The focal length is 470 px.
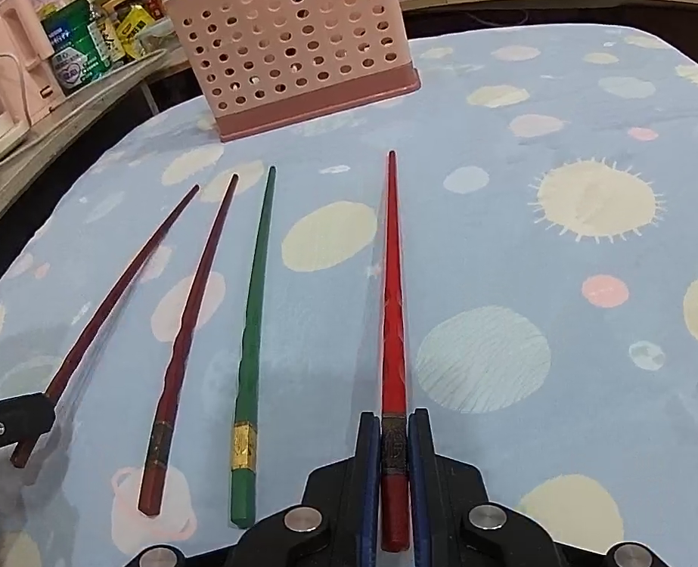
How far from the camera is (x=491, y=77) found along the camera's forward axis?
350 mm

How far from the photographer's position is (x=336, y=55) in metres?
0.35

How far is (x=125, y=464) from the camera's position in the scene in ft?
0.58

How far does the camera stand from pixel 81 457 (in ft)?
0.61

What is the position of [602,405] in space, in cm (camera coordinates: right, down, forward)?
(8.3, 4.0, 13.4)

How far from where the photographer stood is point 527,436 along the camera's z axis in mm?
136

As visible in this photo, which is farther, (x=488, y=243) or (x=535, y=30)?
(x=535, y=30)

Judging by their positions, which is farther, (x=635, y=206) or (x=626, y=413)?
(x=635, y=206)

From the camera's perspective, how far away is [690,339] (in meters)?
0.14

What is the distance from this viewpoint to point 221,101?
387mm

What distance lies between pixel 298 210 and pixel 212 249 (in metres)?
0.06

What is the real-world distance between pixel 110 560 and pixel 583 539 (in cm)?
16.9

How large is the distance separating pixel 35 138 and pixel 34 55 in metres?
0.24

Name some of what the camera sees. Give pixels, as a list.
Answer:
- bright red chopstick [390,296]

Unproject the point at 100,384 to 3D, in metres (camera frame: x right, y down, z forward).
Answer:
(-0.132, 0.050, 0.217)

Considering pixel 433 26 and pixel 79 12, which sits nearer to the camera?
pixel 433 26

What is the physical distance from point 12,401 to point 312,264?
162 mm

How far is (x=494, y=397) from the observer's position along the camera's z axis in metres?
0.15
